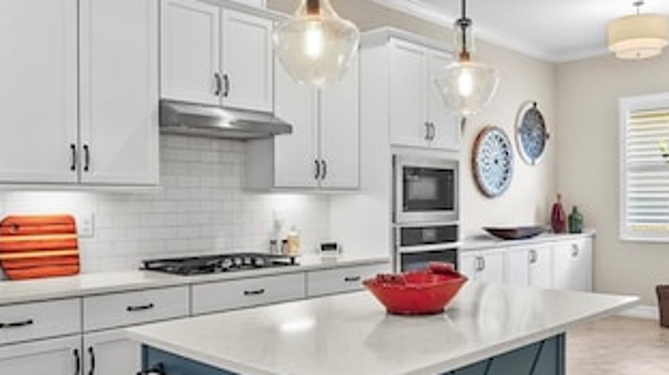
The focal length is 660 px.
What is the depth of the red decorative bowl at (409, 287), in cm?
230.5
